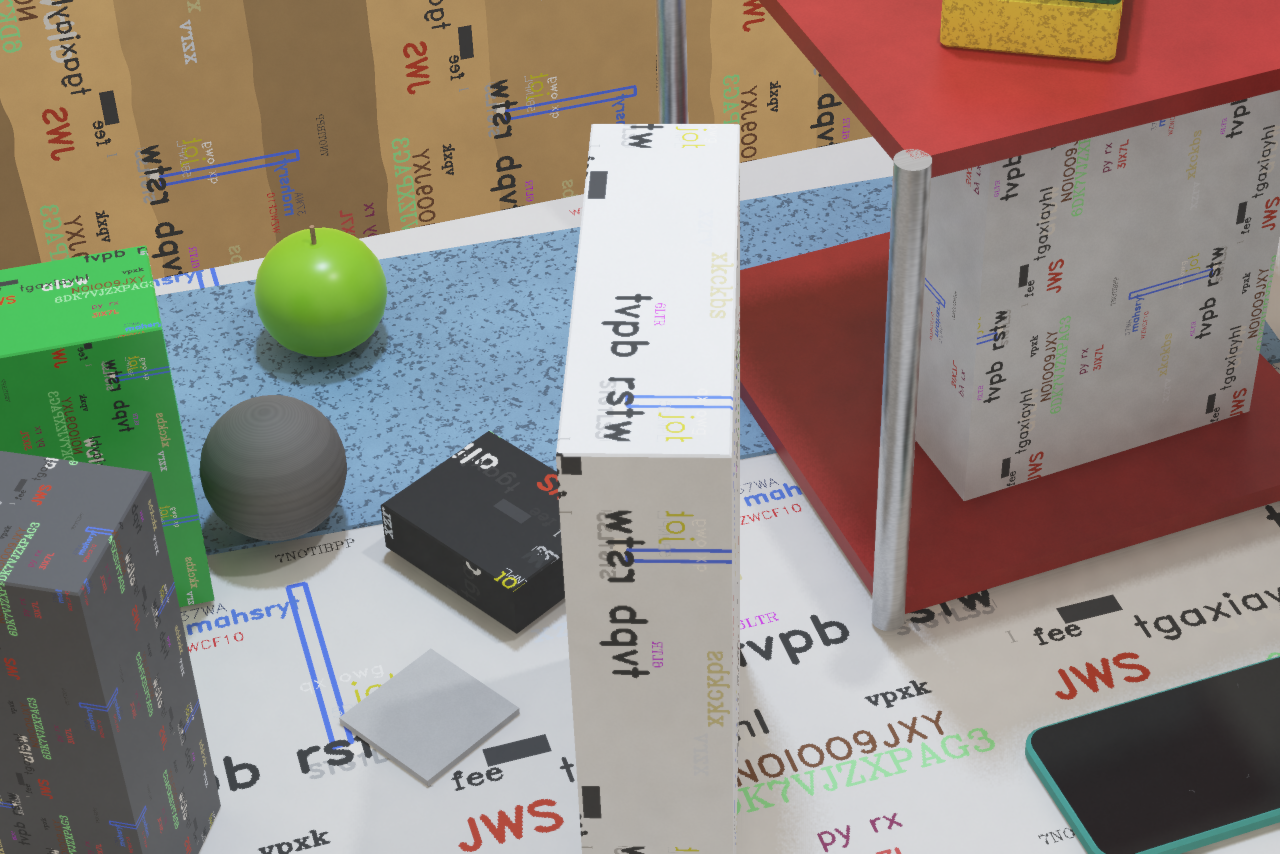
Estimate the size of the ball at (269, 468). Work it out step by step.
Actual size ≈ 6.5 cm
Edge pixels: (200, 468), (346, 468)
Size in the image = 346 - 200 = 146 px
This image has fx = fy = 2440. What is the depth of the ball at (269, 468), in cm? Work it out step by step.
Distance from the camera = focal length * actual size / size in the image = 2440 * 6.5 / 146 = 108.6 cm
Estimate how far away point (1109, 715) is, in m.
1.025
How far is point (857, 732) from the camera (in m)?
1.033
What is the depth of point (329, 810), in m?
1.008
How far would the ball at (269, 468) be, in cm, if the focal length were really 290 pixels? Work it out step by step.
Distance from the camera = focal length * actual size / size in the image = 290 * 6.5 / 146 = 12.9 cm
